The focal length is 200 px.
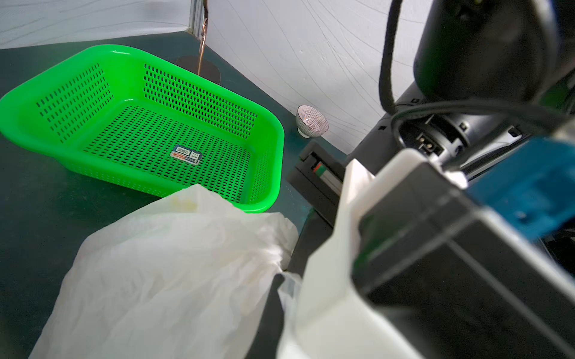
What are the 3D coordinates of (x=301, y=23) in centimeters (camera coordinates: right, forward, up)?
(5.0, 58.4, 40.9)

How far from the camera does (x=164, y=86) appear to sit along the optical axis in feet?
1.38

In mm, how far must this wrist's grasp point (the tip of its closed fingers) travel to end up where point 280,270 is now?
33

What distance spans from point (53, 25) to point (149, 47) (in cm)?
18.0

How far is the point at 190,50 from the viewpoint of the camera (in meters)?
0.64

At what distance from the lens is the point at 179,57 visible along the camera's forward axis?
58.9 cm

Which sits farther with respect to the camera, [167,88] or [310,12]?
[310,12]

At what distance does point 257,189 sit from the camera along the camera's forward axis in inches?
16.00

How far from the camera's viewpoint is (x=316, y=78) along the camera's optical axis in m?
0.64

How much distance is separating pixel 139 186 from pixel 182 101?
210 millimetres

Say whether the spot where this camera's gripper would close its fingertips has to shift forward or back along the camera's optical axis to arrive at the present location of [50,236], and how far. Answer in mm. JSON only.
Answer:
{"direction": "forward", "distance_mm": 167}

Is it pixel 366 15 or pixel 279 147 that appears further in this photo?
pixel 366 15

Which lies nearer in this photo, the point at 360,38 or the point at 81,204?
the point at 81,204

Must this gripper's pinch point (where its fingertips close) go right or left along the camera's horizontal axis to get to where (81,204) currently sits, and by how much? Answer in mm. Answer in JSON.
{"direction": "left", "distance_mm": 298}

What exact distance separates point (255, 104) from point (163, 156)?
214 millimetres

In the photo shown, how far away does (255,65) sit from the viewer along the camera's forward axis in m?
0.70

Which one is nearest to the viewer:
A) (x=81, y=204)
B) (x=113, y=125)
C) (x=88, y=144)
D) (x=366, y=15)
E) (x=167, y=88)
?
(x=81, y=204)

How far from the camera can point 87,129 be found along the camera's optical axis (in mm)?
351

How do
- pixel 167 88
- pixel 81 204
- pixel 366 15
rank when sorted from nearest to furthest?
pixel 81 204
pixel 167 88
pixel 366 15

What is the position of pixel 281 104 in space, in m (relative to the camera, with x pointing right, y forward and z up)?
(-0.010, 0.736, 0.236)

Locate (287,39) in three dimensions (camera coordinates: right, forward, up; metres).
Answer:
(0.009, 0.619, 0.387)

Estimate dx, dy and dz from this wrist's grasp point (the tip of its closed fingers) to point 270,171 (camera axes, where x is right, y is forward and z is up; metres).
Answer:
(-0.027, 0.295, 0.055)

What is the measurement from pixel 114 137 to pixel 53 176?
101 millimetres

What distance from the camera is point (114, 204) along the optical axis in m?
0.31

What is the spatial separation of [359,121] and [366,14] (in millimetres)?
266

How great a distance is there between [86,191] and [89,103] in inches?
5.92

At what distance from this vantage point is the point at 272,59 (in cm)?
66.5
